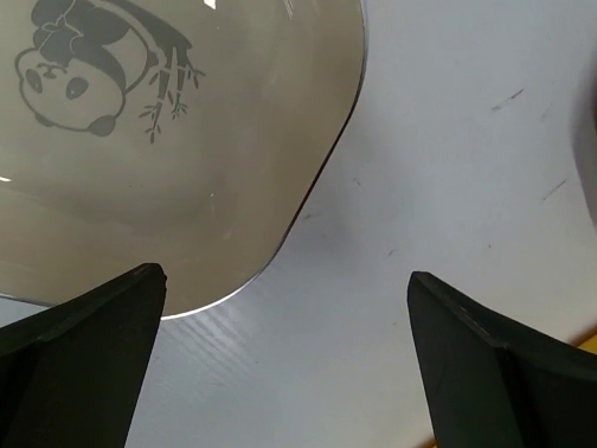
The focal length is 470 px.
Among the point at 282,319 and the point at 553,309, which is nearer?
the point at 282,319

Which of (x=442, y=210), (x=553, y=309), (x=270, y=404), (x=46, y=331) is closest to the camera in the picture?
(x=46, y=331)

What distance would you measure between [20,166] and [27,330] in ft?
0.31

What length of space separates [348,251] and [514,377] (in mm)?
148

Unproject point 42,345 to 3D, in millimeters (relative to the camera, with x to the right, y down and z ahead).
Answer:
(-46, 22, 83)

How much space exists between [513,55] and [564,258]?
0.436 ft

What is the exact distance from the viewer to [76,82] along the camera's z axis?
0.508ft

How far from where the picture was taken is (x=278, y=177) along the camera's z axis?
0.603 feet

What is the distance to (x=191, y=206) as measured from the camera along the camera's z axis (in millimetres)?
187

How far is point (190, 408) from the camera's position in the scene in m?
0.24

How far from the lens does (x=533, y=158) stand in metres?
0.22

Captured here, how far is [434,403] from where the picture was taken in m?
0.12

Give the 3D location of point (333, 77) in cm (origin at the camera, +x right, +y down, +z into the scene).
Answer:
(1.3, -5.5, 17.6)

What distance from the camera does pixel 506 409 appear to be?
7.6 cm

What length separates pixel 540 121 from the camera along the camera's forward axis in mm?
214

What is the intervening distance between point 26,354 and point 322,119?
13.2 cm

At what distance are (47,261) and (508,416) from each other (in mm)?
153

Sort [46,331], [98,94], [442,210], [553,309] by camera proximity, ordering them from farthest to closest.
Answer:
[553,309]
[442,210]
[98,94]
[46,331]

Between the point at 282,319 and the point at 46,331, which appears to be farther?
the point at 282,319

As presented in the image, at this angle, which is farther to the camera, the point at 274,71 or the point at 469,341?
the point at 274,71

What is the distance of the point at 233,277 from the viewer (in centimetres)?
17.2

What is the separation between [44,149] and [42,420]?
110mm

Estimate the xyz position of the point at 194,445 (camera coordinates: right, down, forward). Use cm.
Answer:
(-5.8, 12.3, 25.9)
